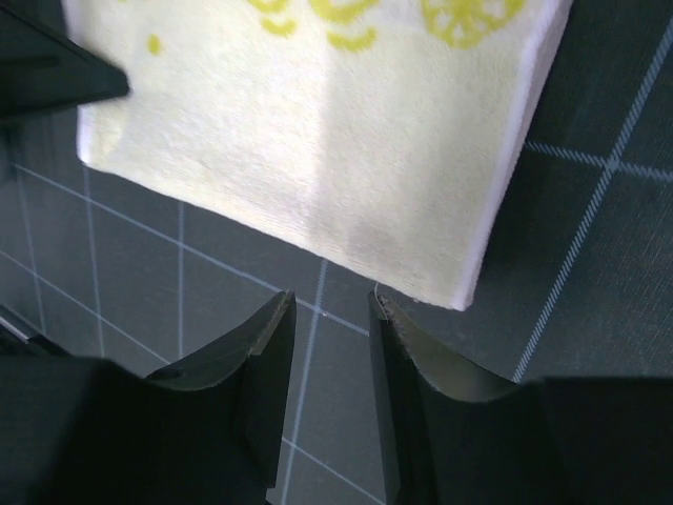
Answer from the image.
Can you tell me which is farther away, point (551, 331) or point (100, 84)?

point (100, 84)

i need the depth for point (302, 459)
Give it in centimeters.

27.3

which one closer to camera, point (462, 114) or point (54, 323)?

point (462, 114)

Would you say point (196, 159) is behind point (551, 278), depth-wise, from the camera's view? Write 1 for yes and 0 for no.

1

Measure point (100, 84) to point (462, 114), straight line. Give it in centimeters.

19.9

